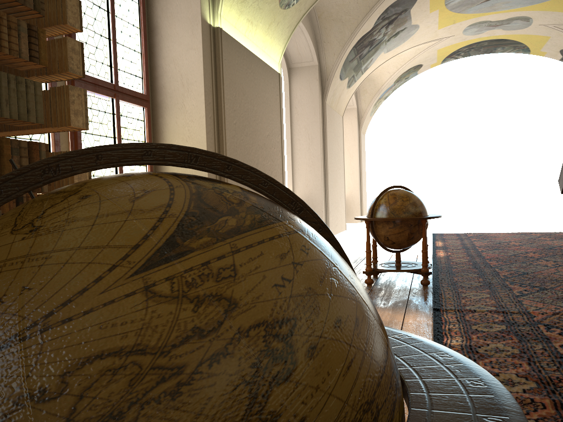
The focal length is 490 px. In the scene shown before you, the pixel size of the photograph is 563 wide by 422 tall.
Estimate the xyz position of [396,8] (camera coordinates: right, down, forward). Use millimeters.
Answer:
(3341, -6189, 14207)

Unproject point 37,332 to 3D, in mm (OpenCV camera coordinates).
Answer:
(-273, 125, 546)

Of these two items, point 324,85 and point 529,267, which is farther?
point 324,85

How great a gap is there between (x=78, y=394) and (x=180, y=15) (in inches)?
298

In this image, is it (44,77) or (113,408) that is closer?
(113,408)

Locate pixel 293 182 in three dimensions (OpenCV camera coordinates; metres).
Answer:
(0.38, -1.17, 15.02)

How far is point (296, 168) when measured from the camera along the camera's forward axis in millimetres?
14971

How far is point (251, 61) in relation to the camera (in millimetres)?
8853

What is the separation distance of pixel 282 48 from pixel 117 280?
10.5 m

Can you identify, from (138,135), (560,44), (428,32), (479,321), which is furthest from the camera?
(560,44)

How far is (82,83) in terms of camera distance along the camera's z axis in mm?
5882

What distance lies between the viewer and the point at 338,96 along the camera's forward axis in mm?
16338

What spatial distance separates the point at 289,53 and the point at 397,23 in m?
3.81

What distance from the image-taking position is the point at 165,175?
826 millimetres

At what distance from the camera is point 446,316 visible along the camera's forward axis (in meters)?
5.08

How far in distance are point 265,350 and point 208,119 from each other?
22.9 feet

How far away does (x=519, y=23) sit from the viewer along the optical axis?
1811cm

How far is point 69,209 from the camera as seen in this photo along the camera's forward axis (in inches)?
27.2

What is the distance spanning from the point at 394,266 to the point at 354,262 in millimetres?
2218

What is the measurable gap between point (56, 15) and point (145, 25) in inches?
175

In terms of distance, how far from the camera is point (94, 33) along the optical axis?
620cm

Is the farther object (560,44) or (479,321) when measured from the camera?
(560,44)

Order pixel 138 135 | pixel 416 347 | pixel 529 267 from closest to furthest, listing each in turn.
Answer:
1. pixel 416 347
2. pixel 138 135
3. pixel 529 267
